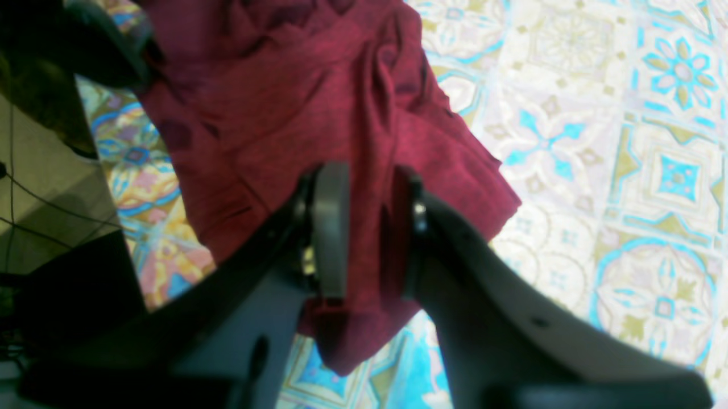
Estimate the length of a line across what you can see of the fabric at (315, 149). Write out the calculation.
Real size ≈ 18.9 cm
Edges: (188, 219), (436, 83)
Size in pixels = √((436 − 188)² + (219 − 83)²) = 283 px
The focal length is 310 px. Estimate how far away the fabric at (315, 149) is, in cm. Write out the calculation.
Depth = focal length × real size ÷ size in pixels = 310 × 18.9 ÷ 283 = 20.7 cm
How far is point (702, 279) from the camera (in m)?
0.191
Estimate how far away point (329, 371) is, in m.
0.186
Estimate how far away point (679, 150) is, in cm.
21.1
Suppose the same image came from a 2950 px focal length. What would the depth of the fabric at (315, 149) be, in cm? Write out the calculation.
Depth = focal length × real size ÷ size in pixels = 2950 × 18.9 ÷ 283 = 197.0 cm
